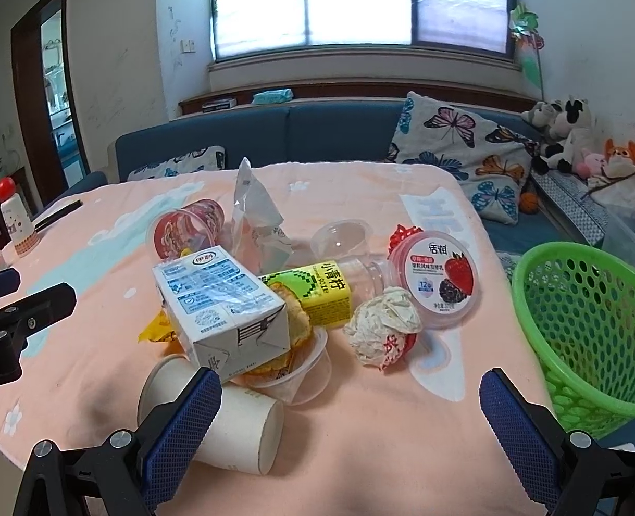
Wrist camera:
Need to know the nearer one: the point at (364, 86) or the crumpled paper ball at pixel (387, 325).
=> The crumpled paper ball at pixel (387, 325).
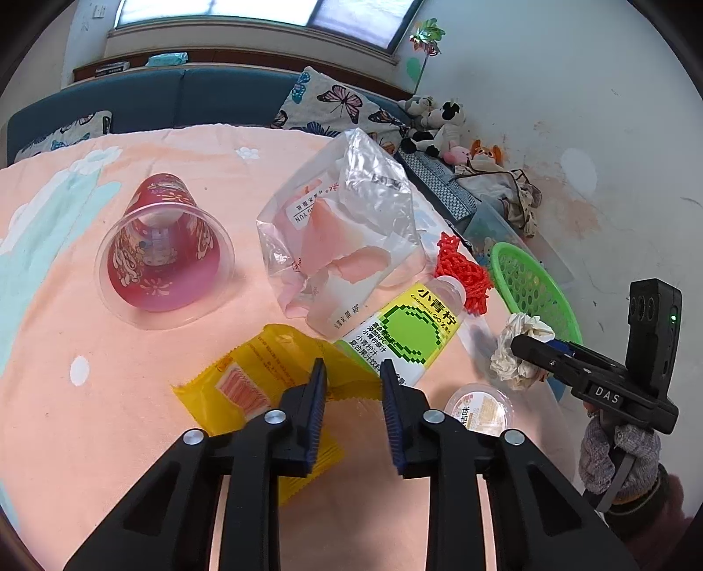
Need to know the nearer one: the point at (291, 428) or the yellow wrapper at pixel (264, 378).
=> The point at (291, 428).
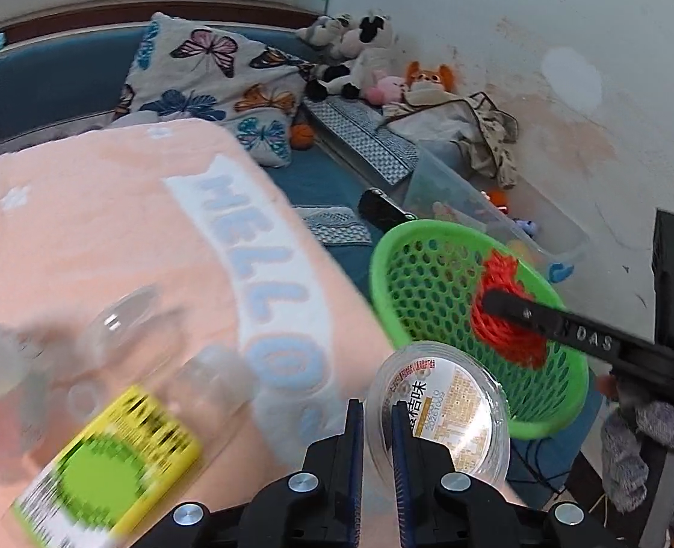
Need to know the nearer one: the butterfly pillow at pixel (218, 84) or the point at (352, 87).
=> The butterfly pillow at pixel (218, 84).
